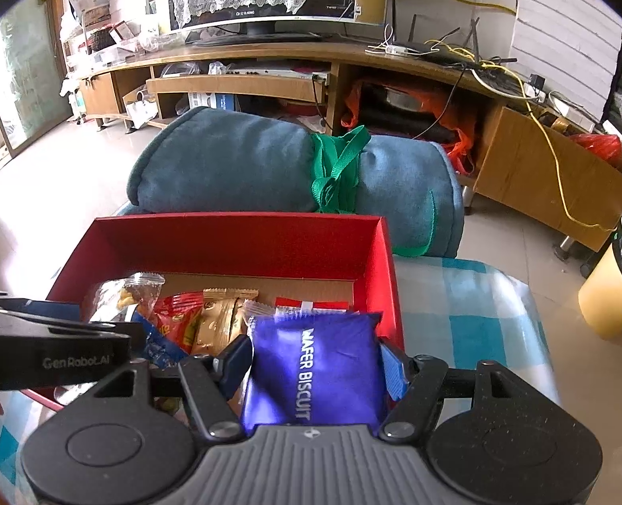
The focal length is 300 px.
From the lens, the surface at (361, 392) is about 11 cm away.
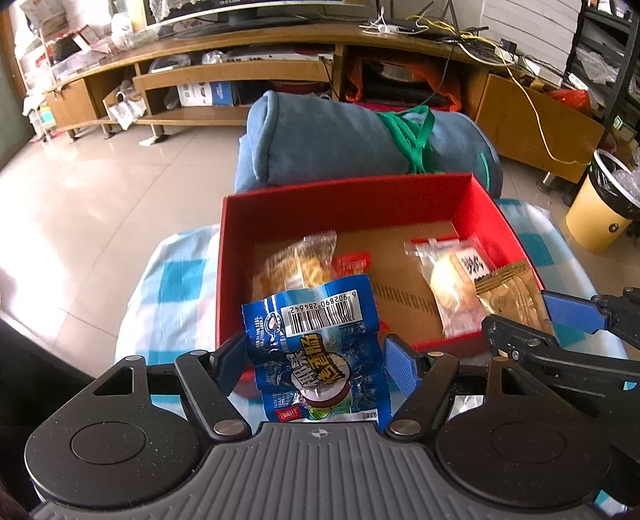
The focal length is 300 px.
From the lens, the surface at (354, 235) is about 34 cm away.
